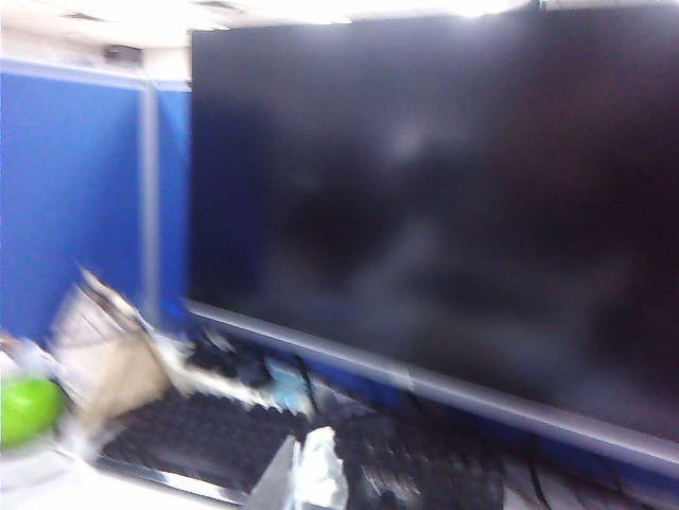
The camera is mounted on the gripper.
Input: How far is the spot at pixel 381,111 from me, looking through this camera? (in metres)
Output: 0.445
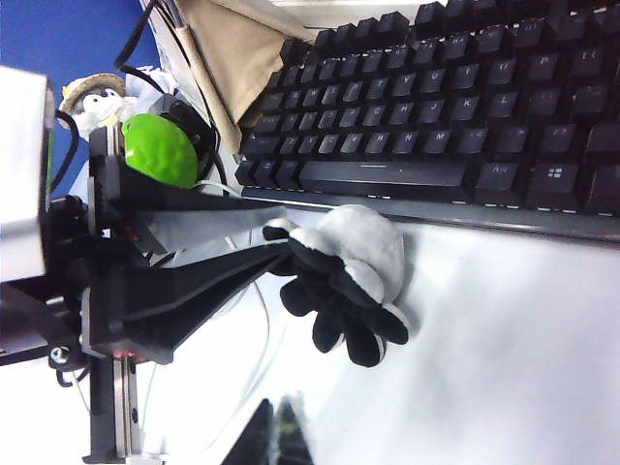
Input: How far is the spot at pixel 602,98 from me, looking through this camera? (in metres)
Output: 0.186
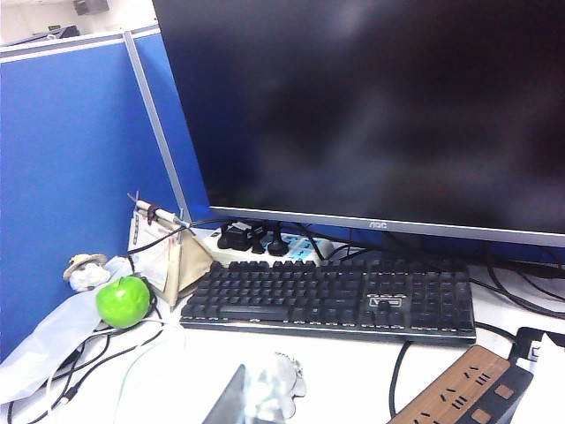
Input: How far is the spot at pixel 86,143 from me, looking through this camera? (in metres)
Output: 0.756
